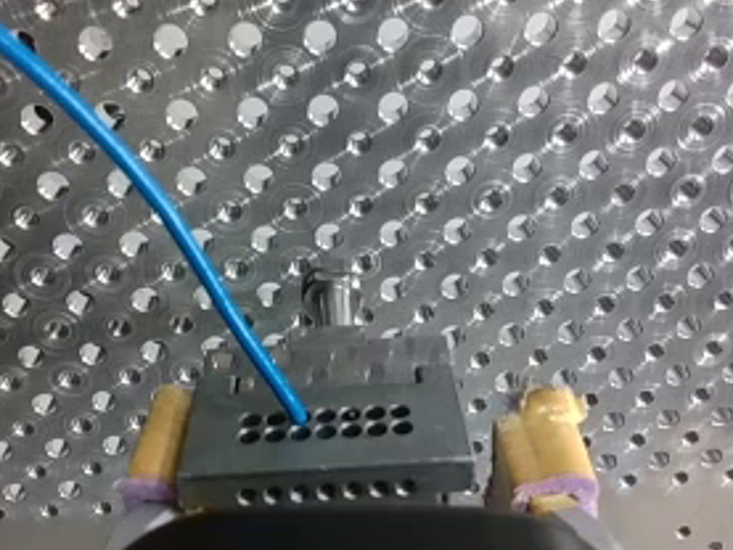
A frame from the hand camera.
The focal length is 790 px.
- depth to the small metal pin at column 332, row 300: 25 cm.
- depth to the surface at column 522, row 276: 26 cm.
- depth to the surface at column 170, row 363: 27 cm.
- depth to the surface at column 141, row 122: 23 cm.
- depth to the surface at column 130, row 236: 24 cm.
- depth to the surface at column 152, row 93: 22 cm.
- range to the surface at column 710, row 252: 26 cm.
